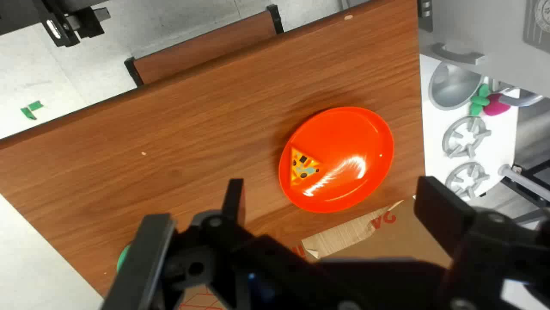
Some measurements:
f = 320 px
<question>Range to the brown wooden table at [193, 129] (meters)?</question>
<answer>Around 0.429 m.</answer>
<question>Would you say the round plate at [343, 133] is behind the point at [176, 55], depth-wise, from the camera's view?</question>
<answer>No.</answer>
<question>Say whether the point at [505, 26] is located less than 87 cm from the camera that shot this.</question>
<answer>Yes.</answer>
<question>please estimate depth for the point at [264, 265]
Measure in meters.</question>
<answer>Around 0.085 m.</answer>
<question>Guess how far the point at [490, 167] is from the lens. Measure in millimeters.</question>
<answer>Around 1066 mm.</answer>
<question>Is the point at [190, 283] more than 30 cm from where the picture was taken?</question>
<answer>No.</answer>
